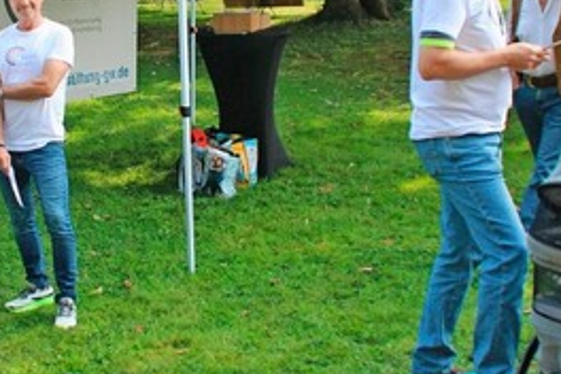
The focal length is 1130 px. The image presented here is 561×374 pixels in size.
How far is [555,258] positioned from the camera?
3447mm

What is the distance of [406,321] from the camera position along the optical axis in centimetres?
557

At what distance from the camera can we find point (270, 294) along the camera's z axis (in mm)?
6004

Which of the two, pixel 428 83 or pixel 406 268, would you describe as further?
pixel 406 268

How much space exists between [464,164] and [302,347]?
149 cm

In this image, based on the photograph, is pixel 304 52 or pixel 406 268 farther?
pixel 304 52

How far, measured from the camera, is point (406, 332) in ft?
17.8

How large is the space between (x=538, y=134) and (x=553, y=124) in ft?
0.78

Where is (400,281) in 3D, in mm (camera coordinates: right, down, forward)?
(640, 503, 6192)

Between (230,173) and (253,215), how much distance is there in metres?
0.61

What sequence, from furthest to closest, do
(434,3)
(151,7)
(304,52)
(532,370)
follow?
(151,7)
(304,52)
(532,370)
(434,3)

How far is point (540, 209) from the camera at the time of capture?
11.9 ft

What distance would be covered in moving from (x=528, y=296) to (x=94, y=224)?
9.66 feet

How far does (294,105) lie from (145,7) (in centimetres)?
1182

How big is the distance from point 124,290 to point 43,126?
1.17 meters

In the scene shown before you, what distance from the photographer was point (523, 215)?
662 cm

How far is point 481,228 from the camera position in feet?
13.6

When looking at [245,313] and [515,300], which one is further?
[245,313]

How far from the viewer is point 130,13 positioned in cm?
892

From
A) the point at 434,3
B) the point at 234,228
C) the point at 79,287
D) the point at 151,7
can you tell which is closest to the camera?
the point at 434,3

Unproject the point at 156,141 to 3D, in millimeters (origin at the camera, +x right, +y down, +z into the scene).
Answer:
(-1122, -411, 10139)

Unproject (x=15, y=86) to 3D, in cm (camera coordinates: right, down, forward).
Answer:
(-127, -48, 533)

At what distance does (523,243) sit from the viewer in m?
4.15
